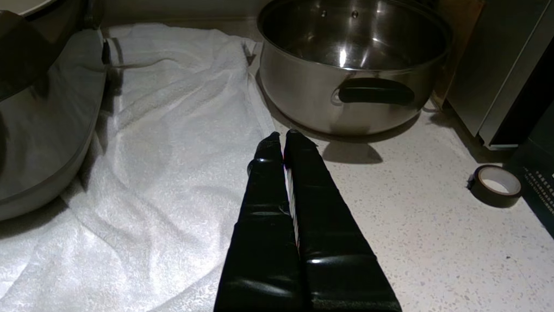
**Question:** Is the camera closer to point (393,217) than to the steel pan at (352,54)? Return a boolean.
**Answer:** true

